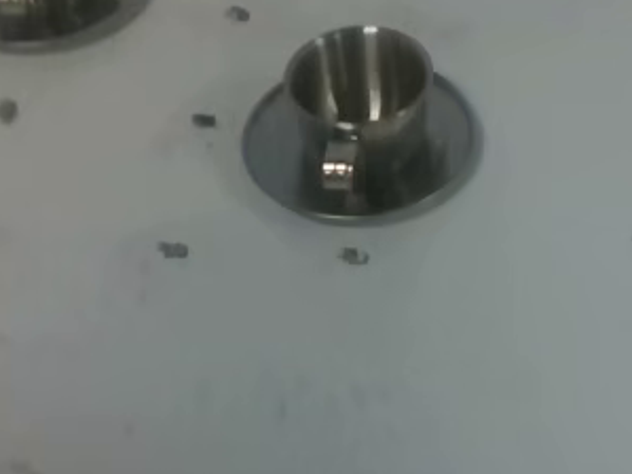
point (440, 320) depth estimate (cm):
46.2
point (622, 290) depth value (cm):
46.4
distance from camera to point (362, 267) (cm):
48.3
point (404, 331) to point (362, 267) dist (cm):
3.5
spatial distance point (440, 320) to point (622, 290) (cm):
6.9
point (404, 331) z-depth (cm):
46.0
